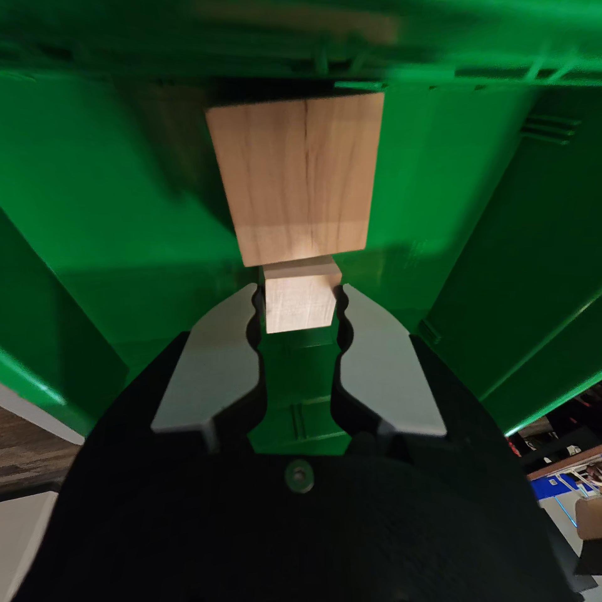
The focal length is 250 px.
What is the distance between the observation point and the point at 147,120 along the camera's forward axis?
104mm

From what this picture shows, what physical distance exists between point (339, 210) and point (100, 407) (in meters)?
0.198

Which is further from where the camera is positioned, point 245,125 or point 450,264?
point 450,264

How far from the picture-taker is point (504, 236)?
156 mm

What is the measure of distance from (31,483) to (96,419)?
2958 mm

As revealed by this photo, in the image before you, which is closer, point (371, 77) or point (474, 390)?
point (371, 77)

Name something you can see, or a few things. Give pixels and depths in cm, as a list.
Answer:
- larger wooden block (300, 179): 8.3 cm
- small wooden block (300, 306): 13.4 cm
- green plastic bin (97, 195): 11.8 cm

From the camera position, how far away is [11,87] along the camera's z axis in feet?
0.296

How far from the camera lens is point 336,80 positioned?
8.3 centimetres

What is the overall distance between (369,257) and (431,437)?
0.426 ft

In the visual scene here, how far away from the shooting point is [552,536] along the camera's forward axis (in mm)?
3941

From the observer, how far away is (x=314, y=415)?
19.1 centimetres

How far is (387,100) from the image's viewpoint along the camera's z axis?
0.376ft

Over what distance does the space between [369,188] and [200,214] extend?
0.292 ft

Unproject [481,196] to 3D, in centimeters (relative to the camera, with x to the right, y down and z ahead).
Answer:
(11.4, -6.6, 15.9)

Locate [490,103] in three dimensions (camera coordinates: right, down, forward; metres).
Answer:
(0.093, -0.097, 0.123)

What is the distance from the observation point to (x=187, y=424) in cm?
6.3

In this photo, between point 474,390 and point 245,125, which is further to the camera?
point 474,390
